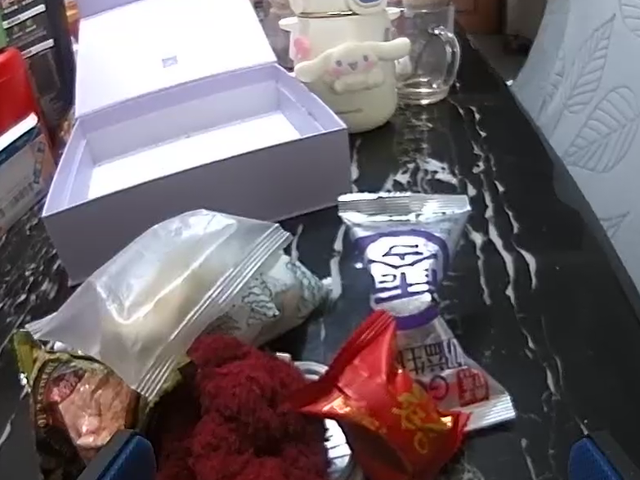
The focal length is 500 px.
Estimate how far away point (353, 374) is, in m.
0.183
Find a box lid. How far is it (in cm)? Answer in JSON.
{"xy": [170, 20], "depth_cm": 52.0}
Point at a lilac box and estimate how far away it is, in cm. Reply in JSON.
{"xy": [170, 134], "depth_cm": 48.9}
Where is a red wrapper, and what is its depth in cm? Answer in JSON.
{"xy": [402, 441], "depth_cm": 17.7}
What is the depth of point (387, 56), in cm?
39.4
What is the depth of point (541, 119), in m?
0.591
